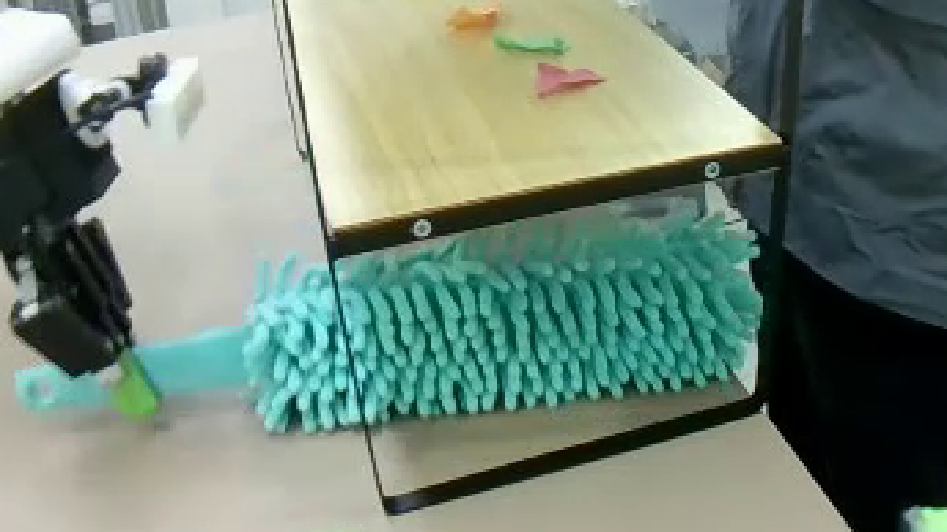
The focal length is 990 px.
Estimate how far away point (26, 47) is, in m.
0.389
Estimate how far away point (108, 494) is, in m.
0.472
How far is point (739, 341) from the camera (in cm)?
53.9
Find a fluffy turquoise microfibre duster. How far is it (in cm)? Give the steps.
Position in the image: (478, 322)
Endpoints: (246, 349), (756, 292)
Size in pixels = √((756 − 246)² + (349 − 292)²) = 513 px
True size ≈ 27.7 cm
Depth = focal length × true size ÷ size in pixels = 990 × 27.7 ÷ 513 = 53.5 cm
